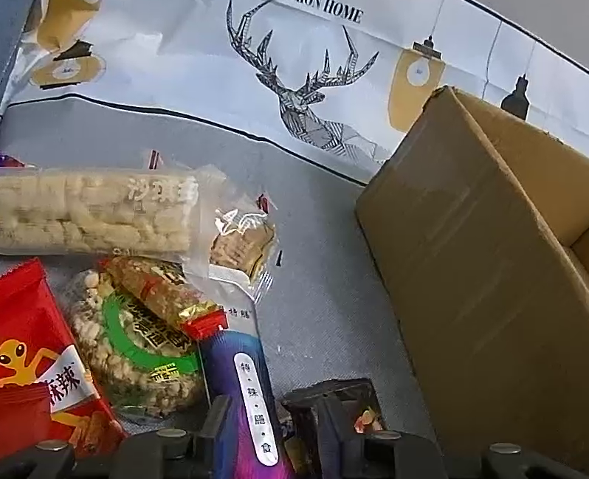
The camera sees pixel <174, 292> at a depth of 24.3 centimetres.
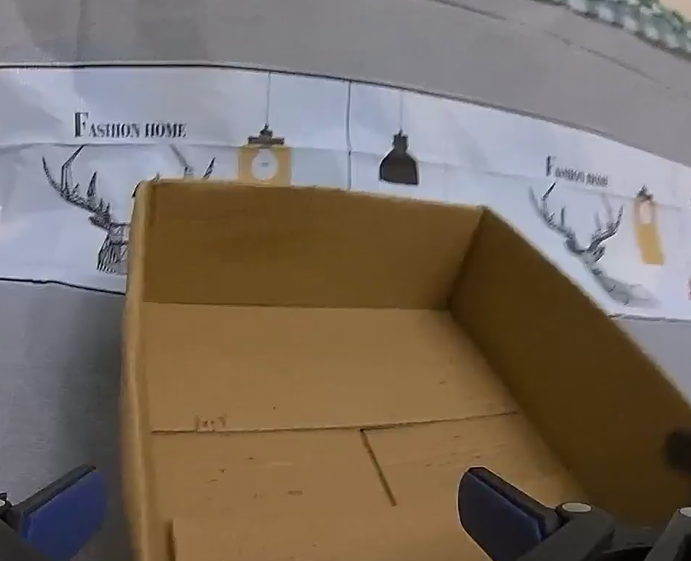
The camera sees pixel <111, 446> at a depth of 30.9 centimetres.
